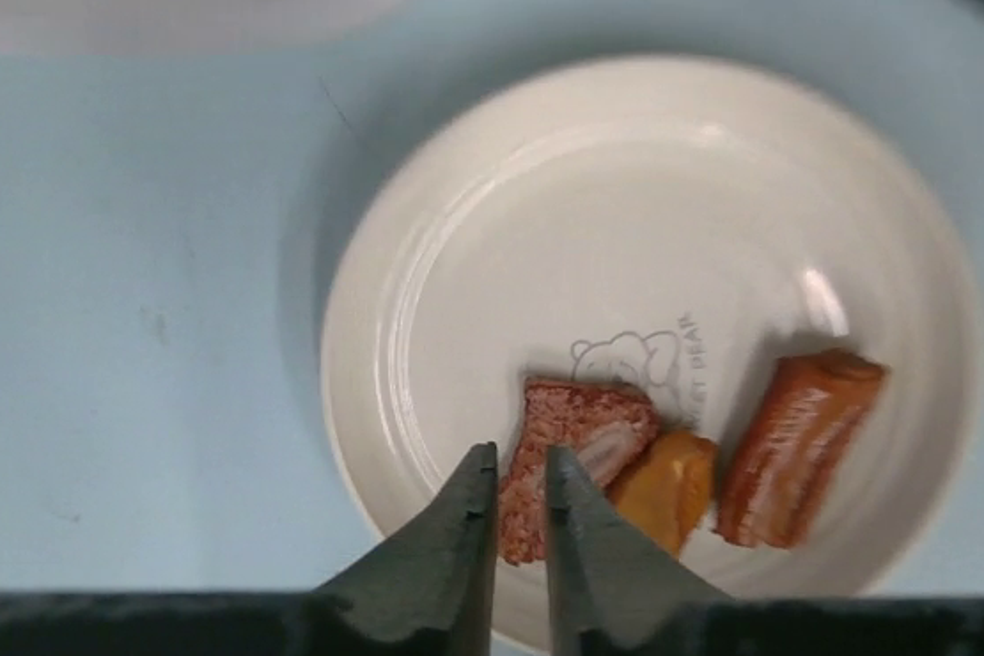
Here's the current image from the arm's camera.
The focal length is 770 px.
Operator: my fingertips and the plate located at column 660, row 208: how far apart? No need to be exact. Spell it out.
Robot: thirteen centimetres
